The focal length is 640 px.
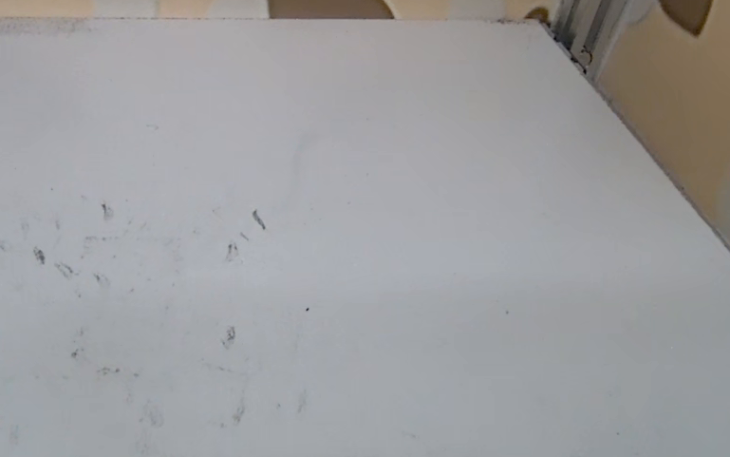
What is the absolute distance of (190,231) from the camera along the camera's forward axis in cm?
28.7

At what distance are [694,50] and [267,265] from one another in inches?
13.18

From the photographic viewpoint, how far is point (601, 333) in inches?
11.05

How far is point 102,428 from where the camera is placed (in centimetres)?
20.8

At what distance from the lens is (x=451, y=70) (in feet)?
1.412

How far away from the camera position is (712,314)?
0.985 feet

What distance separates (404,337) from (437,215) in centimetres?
7.8

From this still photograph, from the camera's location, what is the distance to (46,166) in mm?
303

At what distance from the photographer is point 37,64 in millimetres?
368

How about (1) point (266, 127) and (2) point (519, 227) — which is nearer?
(2) point (519, 227)

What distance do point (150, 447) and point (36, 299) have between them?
0.271ft

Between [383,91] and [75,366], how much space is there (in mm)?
246

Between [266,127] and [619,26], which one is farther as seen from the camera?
[619,26]

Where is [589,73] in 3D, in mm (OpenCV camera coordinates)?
(170, -111, 543)

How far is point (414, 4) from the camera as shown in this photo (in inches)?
19.88

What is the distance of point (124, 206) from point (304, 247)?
87 mm

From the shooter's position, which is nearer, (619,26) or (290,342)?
(290,342)

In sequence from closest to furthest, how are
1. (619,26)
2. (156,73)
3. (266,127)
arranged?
(266,127)
(156,73)
(619,26)

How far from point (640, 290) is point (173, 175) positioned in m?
0.223

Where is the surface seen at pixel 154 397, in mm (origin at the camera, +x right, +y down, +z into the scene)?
(-77, 58, 220)

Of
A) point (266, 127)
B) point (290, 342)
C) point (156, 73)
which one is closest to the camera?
point (290, 342)

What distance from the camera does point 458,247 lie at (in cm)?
30.7

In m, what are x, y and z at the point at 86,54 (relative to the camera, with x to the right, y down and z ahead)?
(-0.174, -0.100, 0.383)
